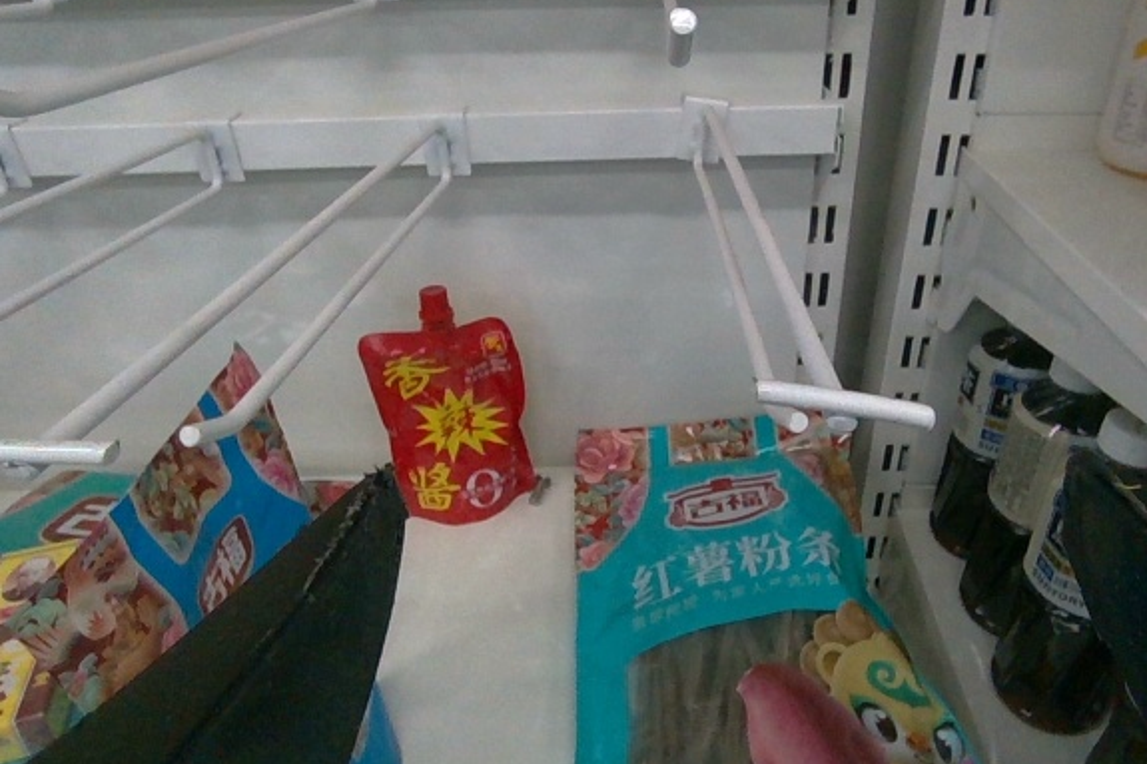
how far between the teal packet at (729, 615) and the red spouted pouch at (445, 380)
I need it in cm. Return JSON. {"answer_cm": 23.1}
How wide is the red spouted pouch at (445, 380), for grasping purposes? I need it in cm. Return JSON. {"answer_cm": 9.5}
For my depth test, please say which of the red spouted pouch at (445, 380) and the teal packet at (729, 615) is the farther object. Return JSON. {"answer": "red spouted pouch"}
